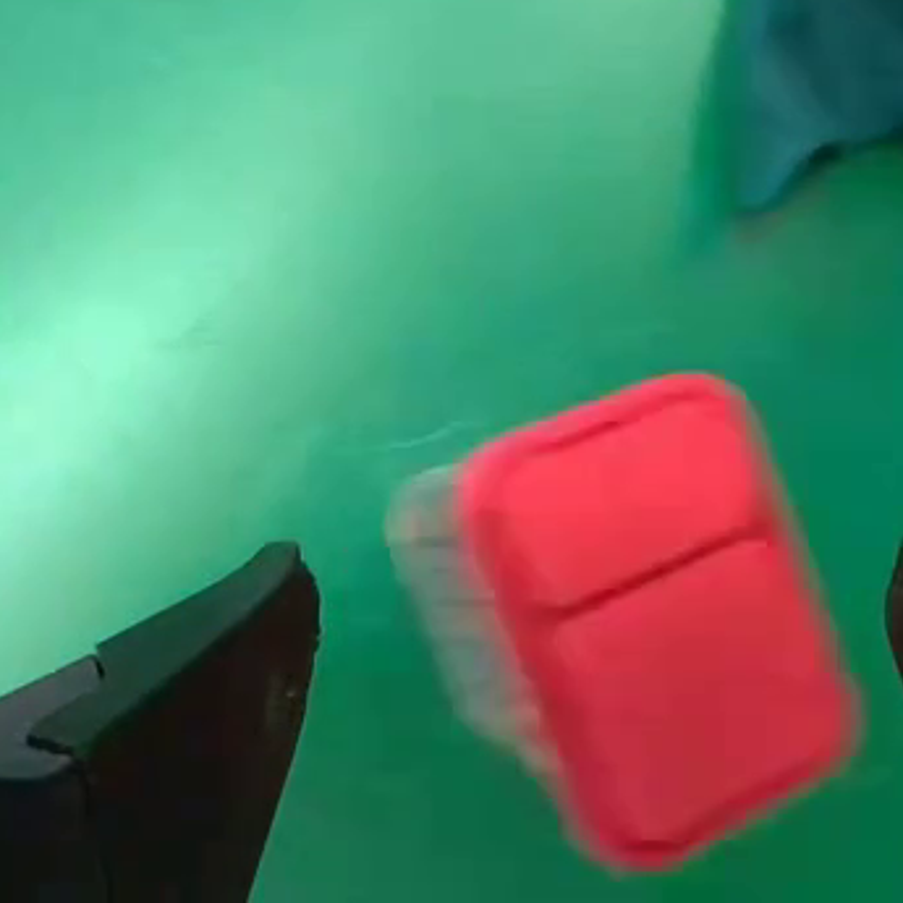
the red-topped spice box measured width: 0.066 meters.
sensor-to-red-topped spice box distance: 0.123 meters.
